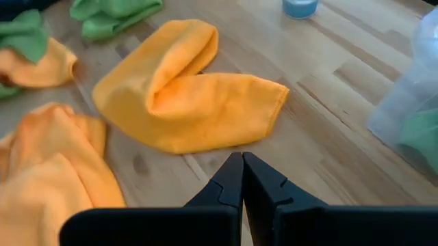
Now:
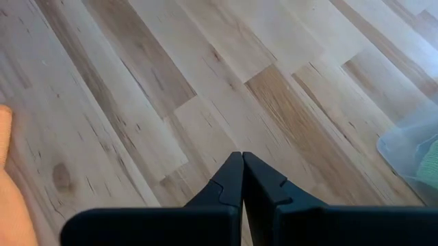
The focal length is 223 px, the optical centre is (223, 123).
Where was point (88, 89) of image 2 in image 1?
hidden
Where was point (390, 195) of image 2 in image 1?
[383, 160]
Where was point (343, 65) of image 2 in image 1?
[334, 73]
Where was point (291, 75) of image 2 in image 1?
[296, 83]
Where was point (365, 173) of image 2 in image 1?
[361, 146]
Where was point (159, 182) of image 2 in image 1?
[208, 163]
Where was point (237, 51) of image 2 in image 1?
[256, 71]
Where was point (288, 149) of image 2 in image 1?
[300, 134]
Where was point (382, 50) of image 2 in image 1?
[363, 59]
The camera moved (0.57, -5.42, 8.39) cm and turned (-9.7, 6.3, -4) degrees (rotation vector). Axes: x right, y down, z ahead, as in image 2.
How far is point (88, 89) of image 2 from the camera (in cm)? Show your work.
Match in image 1: hidden, so can't triangulate
Depth: about 23.2 cm
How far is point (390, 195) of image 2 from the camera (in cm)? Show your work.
Match in image 1: (383, 160)
Lens distortion: small
Without the rotation = (383, 160) rotated by (9.7, -6.3, 4) degrees = (345, 130)
Parallax in y = 130 - 195 = -65 px
Pixels from centre = 130 - 123 = 7 px
Depth = (focal length * move down - pixels from centre * move ahead) / parallax = (223 * (-5.42) - 7 * 8.39) / (-65) = (-1208.66 - 58.73) / (-65) = -1267.39 / (-65) = 19.5 cm
